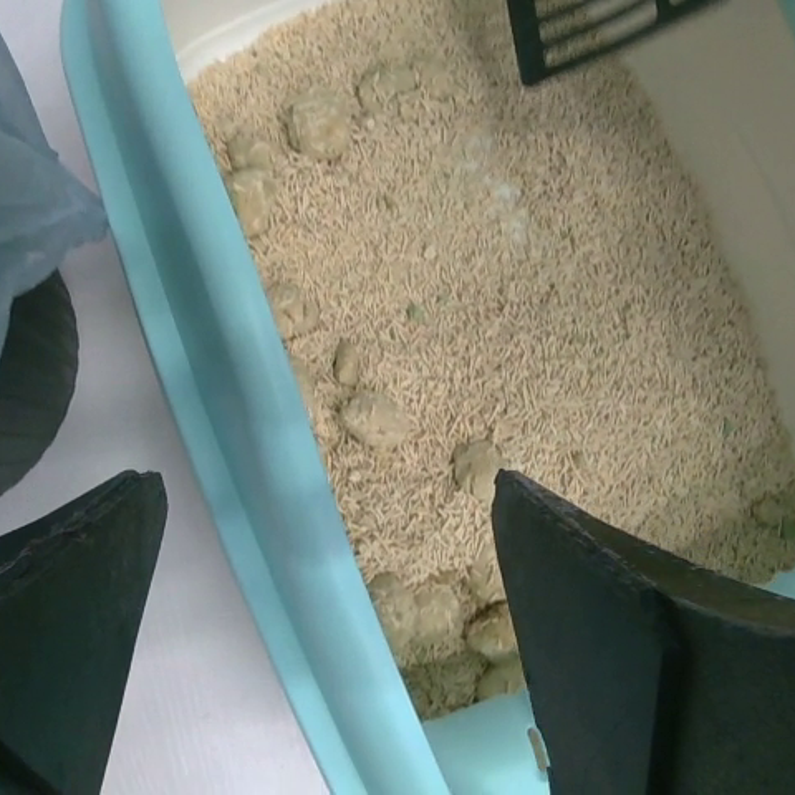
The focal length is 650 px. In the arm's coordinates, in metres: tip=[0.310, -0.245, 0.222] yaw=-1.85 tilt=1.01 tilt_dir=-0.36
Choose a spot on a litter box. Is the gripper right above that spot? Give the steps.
Litter box: pixel (747, 83)
Spot straight below the gripper: (301, 484)
Offset right in the image ≈ 0.222 m
Offset up in the image ≈ 0.198 m
Image right, in the arm's axes = (cos(yaw), sin(yaw)) = (cos(-1.85), sin(-1.85)) = (-0.276, -0.961)
Image up, in the arm's axes = (-sin(yaw), cos(yaw)) = (0.961, -0.276)
Move = offset right * image right + offset up * image up = 0.222 * (-0.276, -0.961) + 0.198 * (0.961, -0.276) = (0.129, -0.268) m
Goal = tip + move = (0.310, -0.245) + (0.129, -0.268) = (0.439, -0.513) m
Length of the move = sqrt(0.129^2 + (-0.268)^2) = 0.297 m
Lined up (within 0.02 m)? 0.297 >= 0.02, so no
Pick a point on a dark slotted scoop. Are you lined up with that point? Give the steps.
Dark slotted scoop: pixel (560, 33)
Spot straight below the gripper: (301, 484)
Offset right in the image ≈ 0.125 m
Offset up in the image ≈ 0.213 m
Image right, in the arm's axes = (cos(yaw), sin(yaw)) = (cos(-1.85), sin(-1.85)) = (-0.276, -0.961)
Image up, in the arm's axes = (-sin(yaw), cos(yaw)) = (0.961, -0.276)
Move = offset right * image right + offset up * image up = 0.125 * (-0.276, -0.961) + 0.213 * (0.961, -0.276) = (0.170, -0.179) m
Goal = tip + move = (0.310, -0.245) + (0.170, -0.179) = (0.480, -0.424) m
Length of the move = sqrt(0.170^2 + (-0.179)^2) = 0.247 m
Lined up (within 0.02 m)? 0.247 >= 0.02, so no
